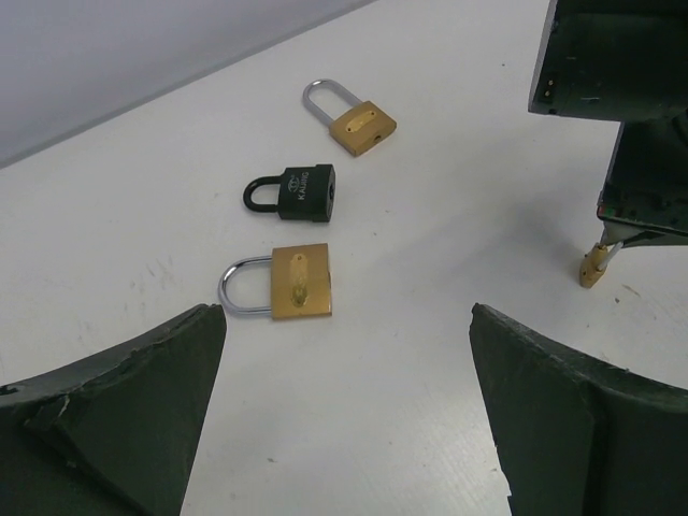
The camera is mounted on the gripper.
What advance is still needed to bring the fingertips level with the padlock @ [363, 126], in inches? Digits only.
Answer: 12.0
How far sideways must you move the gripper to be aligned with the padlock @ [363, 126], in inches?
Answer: 0.6 right
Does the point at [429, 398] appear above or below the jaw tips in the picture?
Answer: below
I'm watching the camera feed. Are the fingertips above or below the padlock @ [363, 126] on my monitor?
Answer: below
